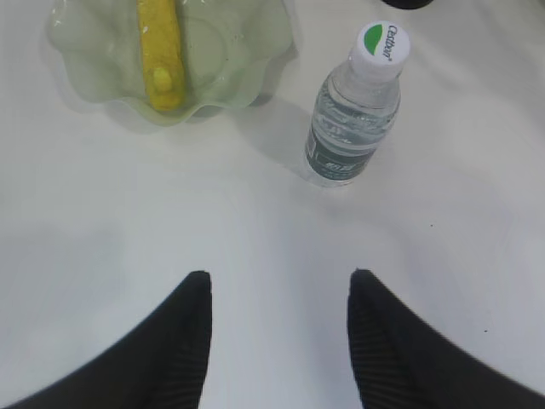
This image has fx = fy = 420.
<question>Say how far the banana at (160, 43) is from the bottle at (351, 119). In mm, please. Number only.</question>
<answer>215</answer>
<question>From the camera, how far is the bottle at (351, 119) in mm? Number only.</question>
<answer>284</answer>
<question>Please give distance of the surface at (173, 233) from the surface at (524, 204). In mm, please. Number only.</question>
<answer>329</answer>
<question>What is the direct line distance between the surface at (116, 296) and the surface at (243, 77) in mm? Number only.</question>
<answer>237</answer>
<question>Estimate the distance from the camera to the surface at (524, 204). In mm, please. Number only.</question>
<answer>399</answer>
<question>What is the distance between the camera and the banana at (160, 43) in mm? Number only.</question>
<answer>397</answer>
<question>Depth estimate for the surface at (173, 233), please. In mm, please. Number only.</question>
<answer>378</answer>
